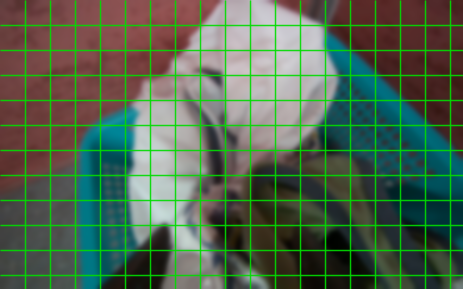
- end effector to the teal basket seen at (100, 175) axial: 9.3 centimeters
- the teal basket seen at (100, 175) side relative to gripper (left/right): left
